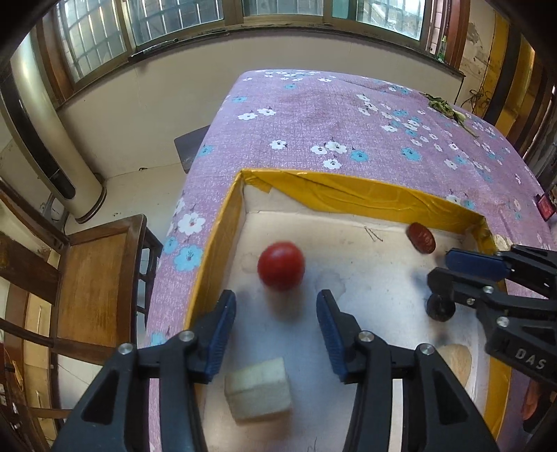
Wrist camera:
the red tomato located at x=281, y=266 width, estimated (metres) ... 0.028
